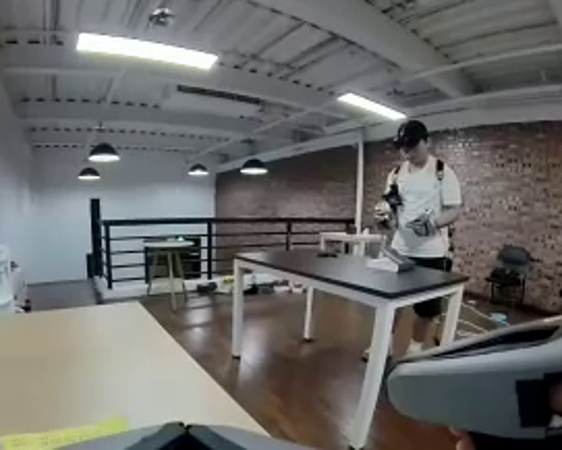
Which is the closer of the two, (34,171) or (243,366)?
(243,366)

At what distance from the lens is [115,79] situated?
11.554 feet

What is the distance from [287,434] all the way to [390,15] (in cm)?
361.5

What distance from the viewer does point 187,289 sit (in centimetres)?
384.1

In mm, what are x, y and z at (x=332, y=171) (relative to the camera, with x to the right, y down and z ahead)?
(953, -982, 5951)

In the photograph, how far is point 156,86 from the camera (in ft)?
13.758

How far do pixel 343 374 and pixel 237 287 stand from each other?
93.4 cm

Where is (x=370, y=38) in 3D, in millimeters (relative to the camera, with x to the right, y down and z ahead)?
(855, -1650, 2743)

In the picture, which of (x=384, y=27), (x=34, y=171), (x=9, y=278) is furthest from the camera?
(x=34, y=171)

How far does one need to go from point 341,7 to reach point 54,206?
509.8cm

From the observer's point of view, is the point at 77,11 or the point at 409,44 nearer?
the point at 77,11

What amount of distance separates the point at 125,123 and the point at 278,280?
359.6cm

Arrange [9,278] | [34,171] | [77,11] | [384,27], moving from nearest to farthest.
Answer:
1. [9,278]
2. [77,11]
3. [384,27]
4. [34,171]

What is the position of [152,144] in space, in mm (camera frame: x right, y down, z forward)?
(-2268, -1553, 5383)

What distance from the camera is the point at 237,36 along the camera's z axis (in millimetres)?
3293

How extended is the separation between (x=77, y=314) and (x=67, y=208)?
16.783 feet

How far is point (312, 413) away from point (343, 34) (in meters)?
2.907

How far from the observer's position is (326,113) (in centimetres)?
518.6

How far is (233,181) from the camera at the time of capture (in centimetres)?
610.0

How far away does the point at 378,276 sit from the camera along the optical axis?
1531mm

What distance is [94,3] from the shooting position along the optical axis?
2243 millimetres

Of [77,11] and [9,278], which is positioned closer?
[9,278]

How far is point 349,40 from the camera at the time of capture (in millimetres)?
3488
